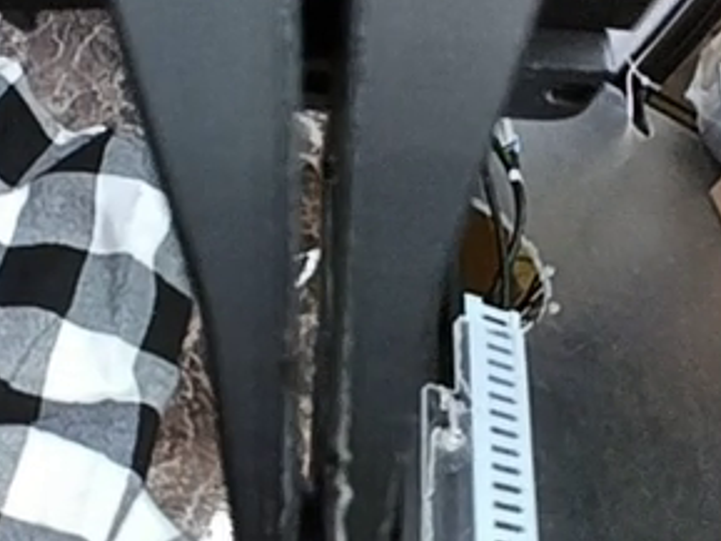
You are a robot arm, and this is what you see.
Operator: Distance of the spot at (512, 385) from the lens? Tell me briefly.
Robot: Looks like 47.2 cm.
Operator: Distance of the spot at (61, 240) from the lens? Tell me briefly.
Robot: Looks like 36.7 cm.
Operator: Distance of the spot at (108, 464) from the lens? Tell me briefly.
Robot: Looks like 29.0 cm.
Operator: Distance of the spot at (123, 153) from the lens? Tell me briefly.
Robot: Looks like 38.1 cm.
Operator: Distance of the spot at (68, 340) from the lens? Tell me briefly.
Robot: Looks like 34.0 cm.
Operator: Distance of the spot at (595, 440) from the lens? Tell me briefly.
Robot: Looks like 47.8 cm.
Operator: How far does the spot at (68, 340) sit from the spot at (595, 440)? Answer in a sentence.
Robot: It comes to 30.0 cm.
